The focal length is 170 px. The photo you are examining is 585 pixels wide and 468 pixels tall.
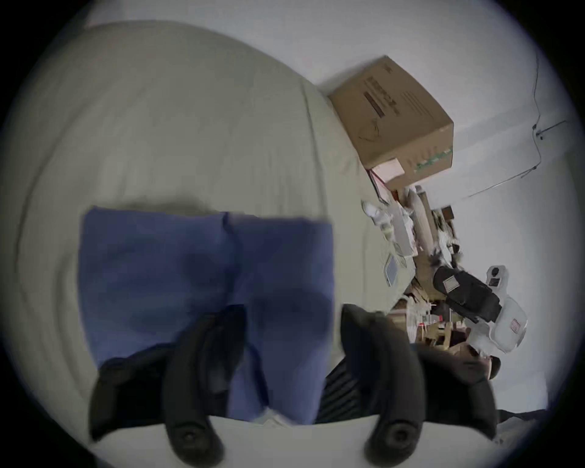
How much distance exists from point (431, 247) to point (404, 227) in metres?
0.579

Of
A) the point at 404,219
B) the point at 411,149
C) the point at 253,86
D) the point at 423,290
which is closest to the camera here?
the point at 253,86

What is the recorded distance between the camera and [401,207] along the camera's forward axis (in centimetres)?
79.9

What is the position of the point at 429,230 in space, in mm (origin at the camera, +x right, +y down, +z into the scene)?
(1029, -35, 1041)

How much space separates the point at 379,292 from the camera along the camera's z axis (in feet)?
1.458

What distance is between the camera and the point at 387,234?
0.626 metres

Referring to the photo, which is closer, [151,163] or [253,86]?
[151,163]

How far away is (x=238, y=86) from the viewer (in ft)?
0.951

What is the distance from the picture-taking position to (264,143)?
28.6 cm

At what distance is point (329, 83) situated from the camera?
783 millimetres

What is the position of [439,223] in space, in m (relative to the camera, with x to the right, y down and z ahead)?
(2.062, -0.163, 1.872)

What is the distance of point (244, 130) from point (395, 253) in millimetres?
720

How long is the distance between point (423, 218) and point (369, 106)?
32.88 inches

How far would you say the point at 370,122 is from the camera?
0.691 metres

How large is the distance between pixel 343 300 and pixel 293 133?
0.383 metres

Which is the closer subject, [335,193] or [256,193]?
[256,193]

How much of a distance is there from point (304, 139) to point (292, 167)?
0.136 metres

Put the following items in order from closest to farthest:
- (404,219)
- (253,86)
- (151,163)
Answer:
(151,163), (253,86), (404,219)

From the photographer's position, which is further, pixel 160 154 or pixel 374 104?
pixel 374 104

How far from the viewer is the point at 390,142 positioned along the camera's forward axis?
631mm

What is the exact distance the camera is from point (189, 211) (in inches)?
6.58

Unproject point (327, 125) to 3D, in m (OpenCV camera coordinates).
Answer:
(0.130, -0.416, 0.567)

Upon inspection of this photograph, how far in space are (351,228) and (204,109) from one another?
0.403 m
